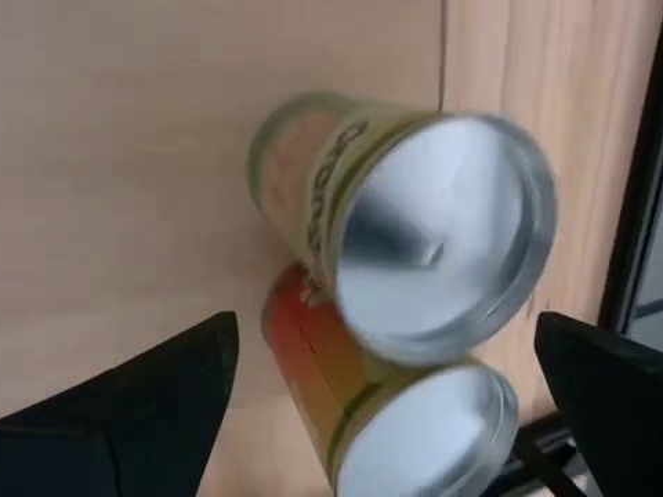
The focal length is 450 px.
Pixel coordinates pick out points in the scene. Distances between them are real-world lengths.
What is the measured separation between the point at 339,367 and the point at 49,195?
0.398 feet

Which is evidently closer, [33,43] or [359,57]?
[33,43]

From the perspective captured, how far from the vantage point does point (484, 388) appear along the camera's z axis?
0.14 metres

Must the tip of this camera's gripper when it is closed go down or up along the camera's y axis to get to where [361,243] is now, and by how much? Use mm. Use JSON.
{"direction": "up", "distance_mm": 21}

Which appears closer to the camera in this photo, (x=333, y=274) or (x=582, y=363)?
(x=582, y=363)

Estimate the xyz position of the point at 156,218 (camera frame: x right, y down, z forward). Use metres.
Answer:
(-0.069, -0.012, 0.182)

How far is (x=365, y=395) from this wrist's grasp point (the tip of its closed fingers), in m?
0.03

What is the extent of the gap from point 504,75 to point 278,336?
0.684ft

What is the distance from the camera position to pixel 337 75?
18.7 cm

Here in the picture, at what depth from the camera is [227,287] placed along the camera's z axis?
0.20m

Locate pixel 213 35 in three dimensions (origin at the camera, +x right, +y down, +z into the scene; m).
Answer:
(-0.043, -0.078, 0.166)

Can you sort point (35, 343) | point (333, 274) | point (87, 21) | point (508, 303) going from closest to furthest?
point (333, 274) → point (508, 303) → point (87, 21) → point (35, 343)

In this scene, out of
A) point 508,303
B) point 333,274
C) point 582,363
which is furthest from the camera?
point 508,303

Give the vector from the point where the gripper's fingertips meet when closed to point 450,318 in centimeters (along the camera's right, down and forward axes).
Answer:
(1.8, 0.0, 1.7)

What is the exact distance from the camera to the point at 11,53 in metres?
0.15

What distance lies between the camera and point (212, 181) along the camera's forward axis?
0.604ft

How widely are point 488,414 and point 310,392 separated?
61 millimetres

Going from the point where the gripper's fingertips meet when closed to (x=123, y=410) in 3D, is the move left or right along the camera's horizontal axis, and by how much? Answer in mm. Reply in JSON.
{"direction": "left", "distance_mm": 44}

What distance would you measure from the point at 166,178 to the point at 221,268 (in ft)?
0.15

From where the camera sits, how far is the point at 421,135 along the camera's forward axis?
0.10 m

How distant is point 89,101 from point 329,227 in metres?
0.11

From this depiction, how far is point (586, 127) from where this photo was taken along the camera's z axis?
0.31 m

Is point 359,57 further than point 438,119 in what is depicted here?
Yes

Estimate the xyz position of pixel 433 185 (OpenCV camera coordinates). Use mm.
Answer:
(25, -15, 107)

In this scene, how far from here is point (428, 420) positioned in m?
0.14

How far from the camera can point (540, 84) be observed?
28.2 centimetres
